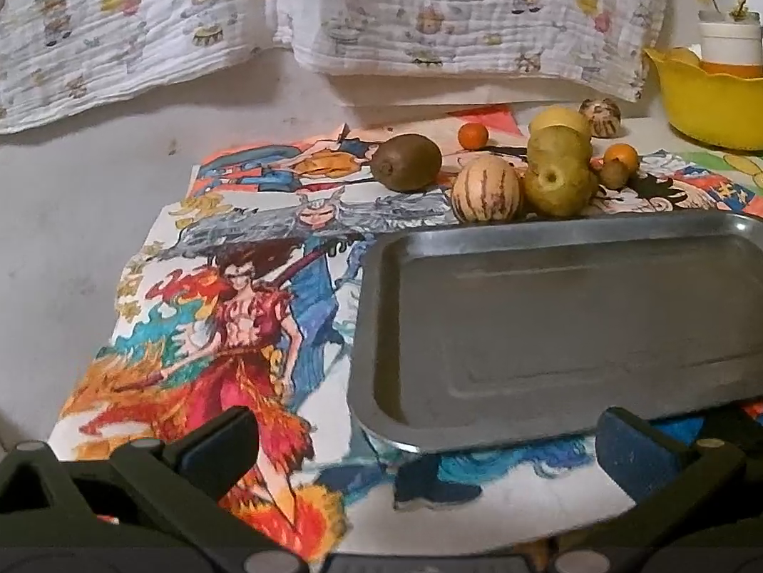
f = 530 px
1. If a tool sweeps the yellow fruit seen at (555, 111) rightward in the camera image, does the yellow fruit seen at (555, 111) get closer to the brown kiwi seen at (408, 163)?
no
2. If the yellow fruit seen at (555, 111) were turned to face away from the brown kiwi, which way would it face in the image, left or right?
right
